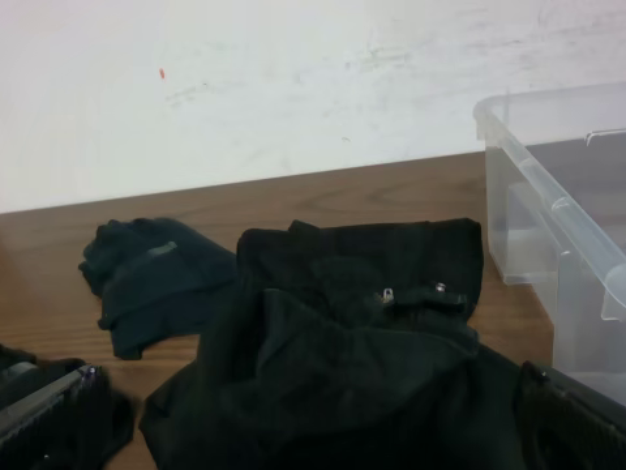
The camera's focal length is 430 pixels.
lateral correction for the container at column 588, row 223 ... right 4.9 inches
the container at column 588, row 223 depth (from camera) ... 7.1 inches
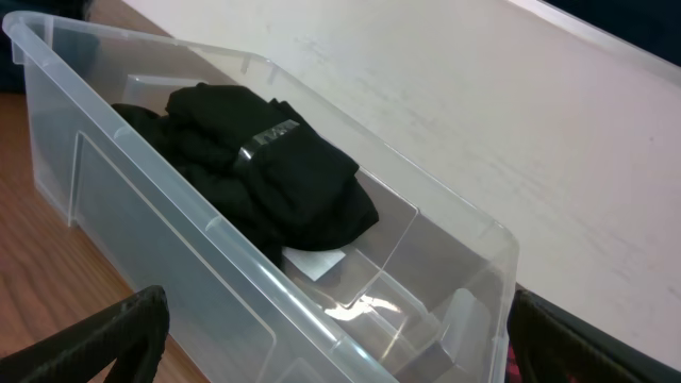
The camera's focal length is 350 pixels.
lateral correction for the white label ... left 1.0 inches
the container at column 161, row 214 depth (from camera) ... 7.7 inches
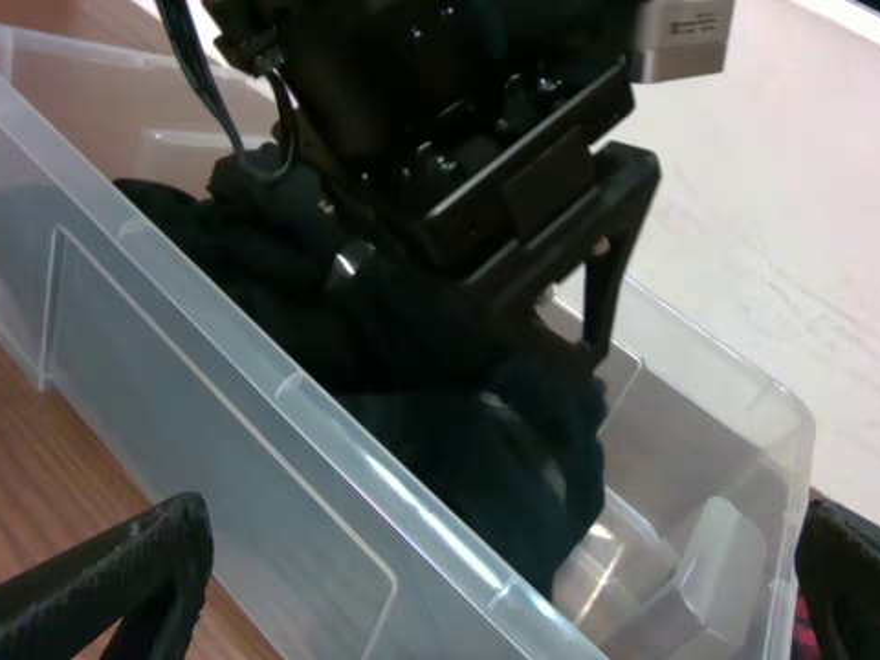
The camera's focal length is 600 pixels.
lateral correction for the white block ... right 2.0 inches
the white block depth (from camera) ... 6.6 inches
